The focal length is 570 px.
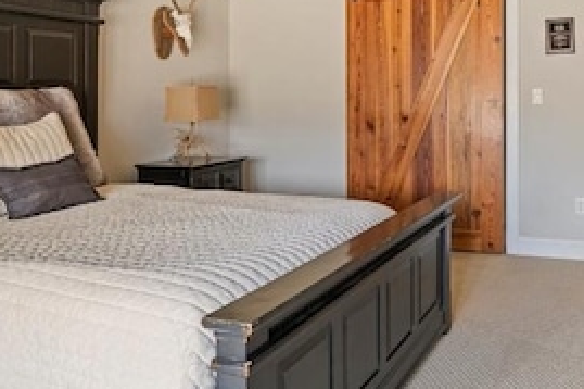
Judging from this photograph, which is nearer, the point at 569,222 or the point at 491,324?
the point at 491,324

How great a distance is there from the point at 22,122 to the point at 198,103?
1133mm

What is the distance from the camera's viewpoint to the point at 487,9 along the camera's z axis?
3.77 m

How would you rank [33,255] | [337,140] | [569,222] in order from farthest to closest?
[337,140], [569,222], [33,255]

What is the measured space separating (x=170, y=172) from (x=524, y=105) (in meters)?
2.41

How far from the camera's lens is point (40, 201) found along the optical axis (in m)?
2.67

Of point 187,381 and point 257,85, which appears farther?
point 257,85

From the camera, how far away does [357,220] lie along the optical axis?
7.53 feet

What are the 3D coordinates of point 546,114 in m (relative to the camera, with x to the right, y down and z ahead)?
(1.79, -0.56, 3.72)

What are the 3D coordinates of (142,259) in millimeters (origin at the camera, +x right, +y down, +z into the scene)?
(-389, 163, 1806)

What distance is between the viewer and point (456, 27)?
3.90m

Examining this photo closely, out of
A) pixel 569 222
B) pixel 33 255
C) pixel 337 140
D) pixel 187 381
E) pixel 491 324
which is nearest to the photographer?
pixel 187 381

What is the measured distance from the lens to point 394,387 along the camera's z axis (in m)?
2.30

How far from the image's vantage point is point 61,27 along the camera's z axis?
11.4ft

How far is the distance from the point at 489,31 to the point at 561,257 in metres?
1.69

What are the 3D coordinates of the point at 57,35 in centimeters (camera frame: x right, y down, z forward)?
(-124, -91, 346)

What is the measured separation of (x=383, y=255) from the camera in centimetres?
214

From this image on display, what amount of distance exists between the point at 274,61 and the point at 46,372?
352cm

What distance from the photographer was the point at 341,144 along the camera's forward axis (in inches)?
181

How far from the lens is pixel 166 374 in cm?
145

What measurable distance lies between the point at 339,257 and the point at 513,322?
4.99 feet

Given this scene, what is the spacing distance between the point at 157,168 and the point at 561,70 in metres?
2.77

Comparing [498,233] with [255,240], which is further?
[498,233]
